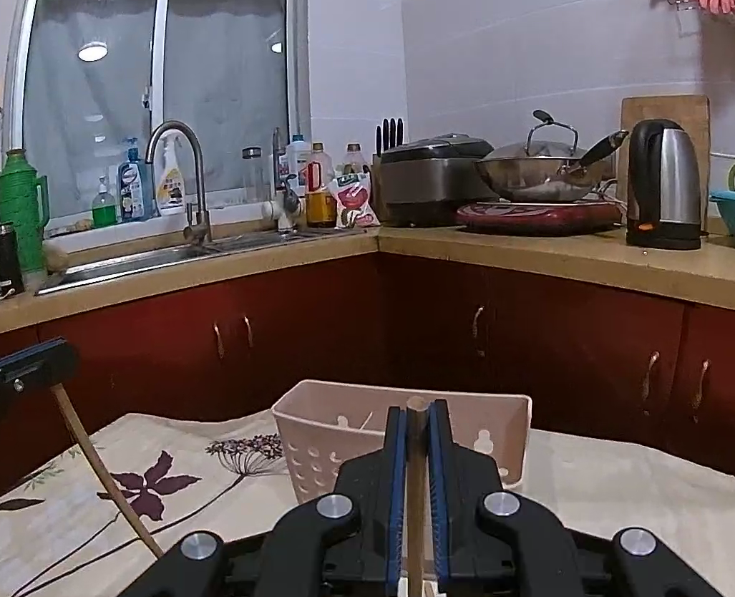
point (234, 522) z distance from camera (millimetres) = 385
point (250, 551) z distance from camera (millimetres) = 68
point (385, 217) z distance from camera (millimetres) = 1234
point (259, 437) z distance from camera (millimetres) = 575
